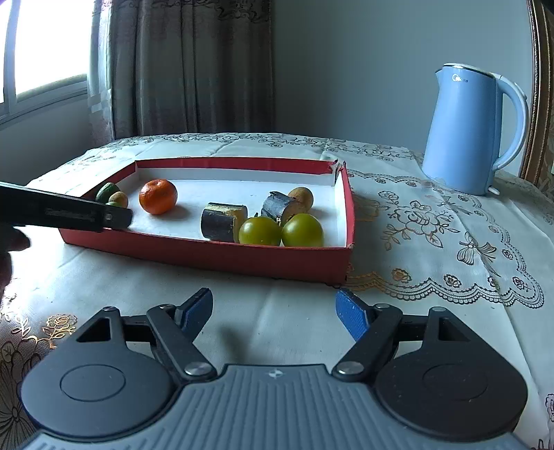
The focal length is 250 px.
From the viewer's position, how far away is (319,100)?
3.636 feet

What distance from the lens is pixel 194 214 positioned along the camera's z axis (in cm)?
27.6

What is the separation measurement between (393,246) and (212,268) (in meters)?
0.167

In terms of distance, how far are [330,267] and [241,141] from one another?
44.7 centimetres

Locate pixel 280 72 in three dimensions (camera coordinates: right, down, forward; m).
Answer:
(0.030, -0.811, 1.154)

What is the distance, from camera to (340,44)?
3.037ft

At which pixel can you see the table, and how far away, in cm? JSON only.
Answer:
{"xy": [432, 249], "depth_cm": 22.7}

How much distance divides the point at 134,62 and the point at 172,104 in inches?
9.21

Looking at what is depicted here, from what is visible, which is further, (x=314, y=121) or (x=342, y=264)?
(x=314, y=121)

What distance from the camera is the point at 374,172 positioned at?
41.0cm

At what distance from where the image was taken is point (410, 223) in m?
0.267

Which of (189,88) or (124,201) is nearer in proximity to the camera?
(124,201)

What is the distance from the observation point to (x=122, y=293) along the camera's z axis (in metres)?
0.176

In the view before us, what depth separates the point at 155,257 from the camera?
0.658 ft

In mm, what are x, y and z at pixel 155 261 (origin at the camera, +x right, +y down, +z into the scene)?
(-102, 27, 205)

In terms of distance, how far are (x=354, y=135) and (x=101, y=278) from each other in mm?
1150

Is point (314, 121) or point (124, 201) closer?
point (124, 201)

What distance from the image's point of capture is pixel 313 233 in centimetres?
20.1
